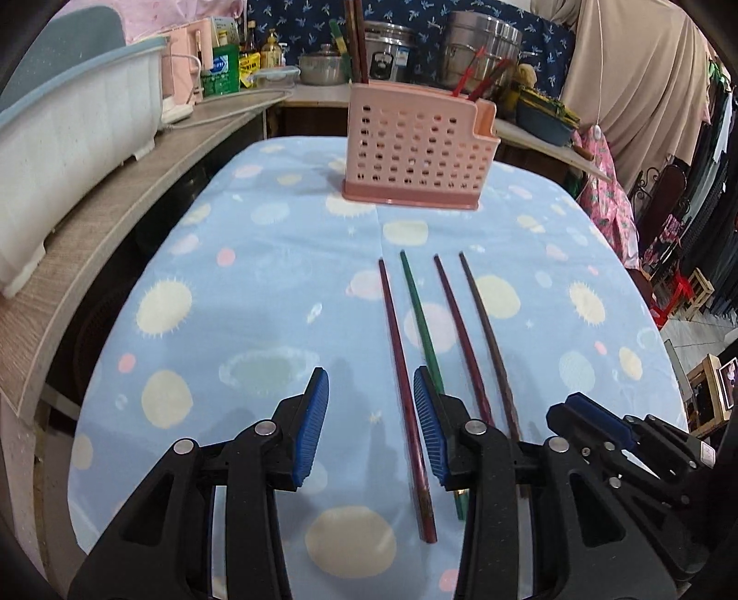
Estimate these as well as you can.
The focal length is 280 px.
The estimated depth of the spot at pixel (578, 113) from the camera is 31.5 inches.
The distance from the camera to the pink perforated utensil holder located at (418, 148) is 11.1 inches.
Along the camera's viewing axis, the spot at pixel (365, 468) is 6.1 inches out.
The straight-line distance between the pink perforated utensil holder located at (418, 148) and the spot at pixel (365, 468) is 12.1 inches.
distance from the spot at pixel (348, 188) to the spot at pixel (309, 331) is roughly 7.8 inches
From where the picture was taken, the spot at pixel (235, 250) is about 10.3 inches away.
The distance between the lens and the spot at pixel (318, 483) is 5.8 inches.
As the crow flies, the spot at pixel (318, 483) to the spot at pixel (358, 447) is 1.4 inches.
